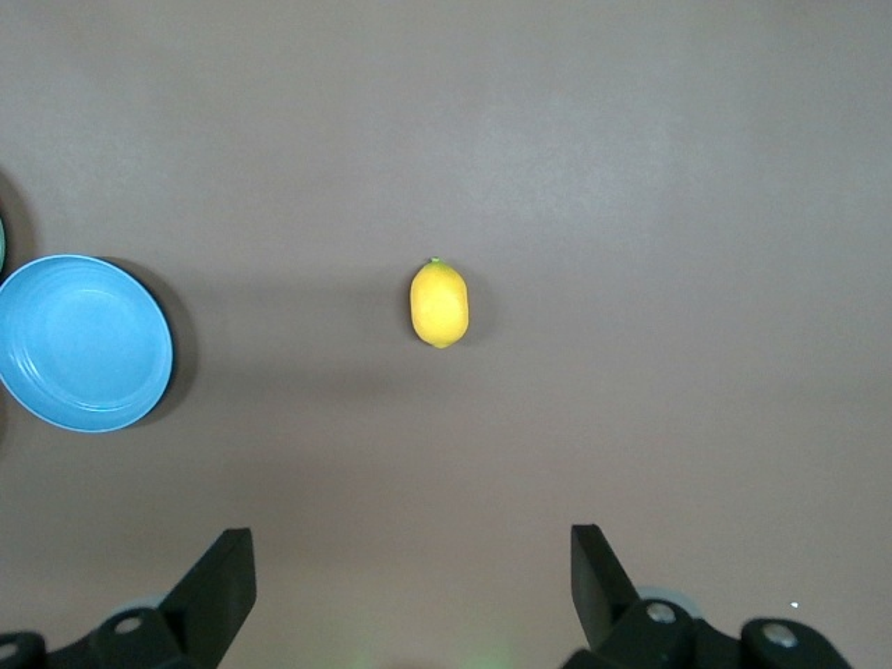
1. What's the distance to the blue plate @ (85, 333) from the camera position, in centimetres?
Around 58.7 centimetres.
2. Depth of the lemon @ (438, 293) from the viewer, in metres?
The camera is 0.530 metres from the lemon @ (438, 293).
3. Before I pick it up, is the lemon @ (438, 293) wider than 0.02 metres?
yes
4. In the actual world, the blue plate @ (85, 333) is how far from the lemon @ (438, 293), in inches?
Approximately 15.5 inches.
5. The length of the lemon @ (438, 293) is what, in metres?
I'd say 0.091 metres.
